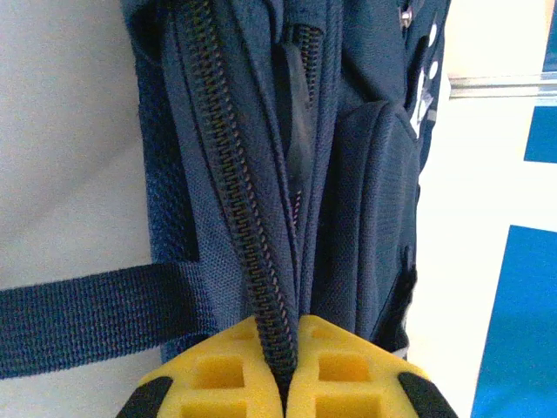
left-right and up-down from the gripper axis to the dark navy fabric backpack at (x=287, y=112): 0.000 metres right; 0.056 metres up
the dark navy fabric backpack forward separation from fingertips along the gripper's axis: 0.019 metres
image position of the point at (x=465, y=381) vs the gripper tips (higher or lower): lower
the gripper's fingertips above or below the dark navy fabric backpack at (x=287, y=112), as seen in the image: below
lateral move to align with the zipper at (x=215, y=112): 0.013 metres left
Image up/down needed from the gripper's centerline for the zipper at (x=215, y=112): up
